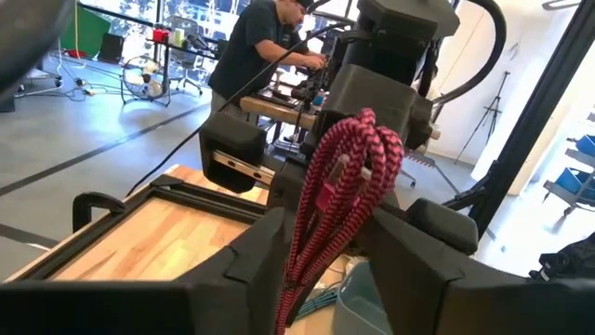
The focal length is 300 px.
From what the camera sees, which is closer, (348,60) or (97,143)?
(348,60)

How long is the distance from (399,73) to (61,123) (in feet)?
12.102

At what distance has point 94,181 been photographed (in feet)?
7.306

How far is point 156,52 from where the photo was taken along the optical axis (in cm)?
415.9

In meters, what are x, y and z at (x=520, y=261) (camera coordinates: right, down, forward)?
(1.920, 0.795, 2.590)

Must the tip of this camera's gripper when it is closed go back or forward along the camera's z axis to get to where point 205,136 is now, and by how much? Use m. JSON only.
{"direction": "forward", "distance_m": 0.089}

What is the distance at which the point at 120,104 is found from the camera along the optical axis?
12.435 ft

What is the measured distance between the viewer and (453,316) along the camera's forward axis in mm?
56

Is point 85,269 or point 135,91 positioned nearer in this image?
point 85,269

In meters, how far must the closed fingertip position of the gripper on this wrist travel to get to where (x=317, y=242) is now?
0.009

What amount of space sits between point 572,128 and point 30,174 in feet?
18.153

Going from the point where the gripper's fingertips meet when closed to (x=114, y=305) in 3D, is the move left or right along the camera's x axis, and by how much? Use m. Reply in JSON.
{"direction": "left", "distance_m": 0.032}

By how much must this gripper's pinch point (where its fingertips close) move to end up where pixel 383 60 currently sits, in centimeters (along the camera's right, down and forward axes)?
(4.7, -9.3, 9.4)

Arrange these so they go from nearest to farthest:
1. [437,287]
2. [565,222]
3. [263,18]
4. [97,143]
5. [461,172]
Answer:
[437,287]
[263,18]
[97,143]
[565,222]
[461,172]

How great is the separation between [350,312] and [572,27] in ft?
1.961

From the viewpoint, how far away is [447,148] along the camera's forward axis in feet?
15.497

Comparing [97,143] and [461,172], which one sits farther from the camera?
[461,172]

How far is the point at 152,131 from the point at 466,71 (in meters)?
4.151

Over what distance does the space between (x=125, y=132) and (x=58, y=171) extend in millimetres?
988

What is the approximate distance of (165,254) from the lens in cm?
56.0

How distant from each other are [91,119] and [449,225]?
3.839m

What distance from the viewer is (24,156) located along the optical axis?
2286 millimetres

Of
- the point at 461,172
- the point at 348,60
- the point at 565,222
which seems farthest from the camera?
the point at 461,172

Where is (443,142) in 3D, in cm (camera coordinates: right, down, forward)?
(226.1, -43.2, 469.4)

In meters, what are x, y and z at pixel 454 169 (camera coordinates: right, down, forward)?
(2.359, -0.010, 4.569)

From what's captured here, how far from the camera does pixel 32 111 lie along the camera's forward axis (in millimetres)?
3025

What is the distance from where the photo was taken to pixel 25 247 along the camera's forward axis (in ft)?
5.076
